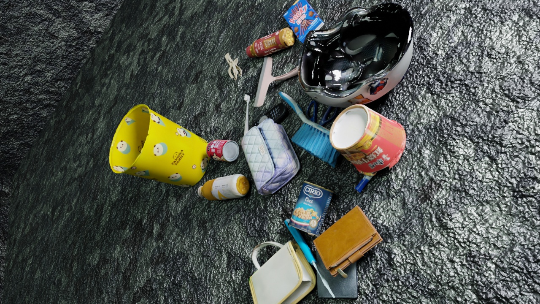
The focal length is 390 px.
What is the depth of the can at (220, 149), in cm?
122.3
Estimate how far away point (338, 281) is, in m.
0.837
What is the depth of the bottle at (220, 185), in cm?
116.2
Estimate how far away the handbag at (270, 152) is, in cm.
106.8
